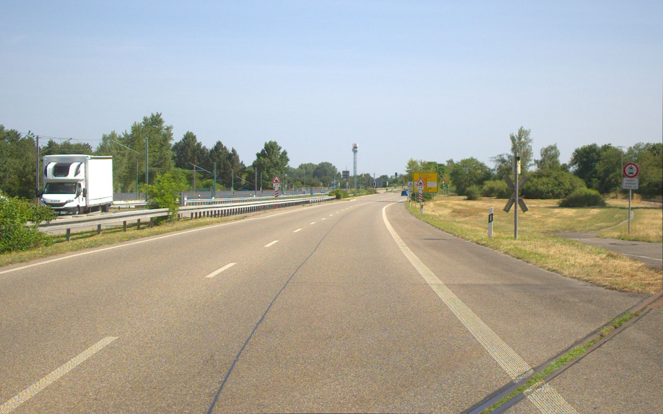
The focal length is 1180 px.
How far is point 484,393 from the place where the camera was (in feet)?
27.6

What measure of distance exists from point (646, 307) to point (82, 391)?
310 inches

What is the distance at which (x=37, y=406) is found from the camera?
7.65m

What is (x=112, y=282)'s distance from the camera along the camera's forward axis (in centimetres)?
1704

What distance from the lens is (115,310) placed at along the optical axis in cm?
1325

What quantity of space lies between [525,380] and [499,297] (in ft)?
20.8

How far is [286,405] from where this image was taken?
787cm

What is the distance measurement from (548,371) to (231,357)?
2629 mm

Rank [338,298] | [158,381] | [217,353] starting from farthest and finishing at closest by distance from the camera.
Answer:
[338,298] > [217,353] > [158,381]

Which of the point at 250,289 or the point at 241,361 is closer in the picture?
the point at 241,361

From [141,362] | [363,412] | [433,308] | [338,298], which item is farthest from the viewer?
[338,298]

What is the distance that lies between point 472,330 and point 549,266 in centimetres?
986

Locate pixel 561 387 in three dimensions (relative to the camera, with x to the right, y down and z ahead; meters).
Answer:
(1.69, 1.33, 8.58)

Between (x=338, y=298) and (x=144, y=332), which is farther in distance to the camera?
(x=338, y=298)

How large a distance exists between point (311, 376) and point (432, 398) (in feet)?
3.60

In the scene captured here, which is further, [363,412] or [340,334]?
[340,334]

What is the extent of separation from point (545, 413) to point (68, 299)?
832 cm

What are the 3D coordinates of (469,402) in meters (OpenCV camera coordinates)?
(0.95, 1.34, 8.00)

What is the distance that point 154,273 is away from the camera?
732 inches

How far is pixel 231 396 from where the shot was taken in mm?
7944

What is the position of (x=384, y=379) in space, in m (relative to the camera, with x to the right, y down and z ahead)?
(0.41, 1.31, 8.82)

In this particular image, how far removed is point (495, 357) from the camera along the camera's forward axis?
1001 cm

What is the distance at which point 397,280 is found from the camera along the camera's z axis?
58.4ft
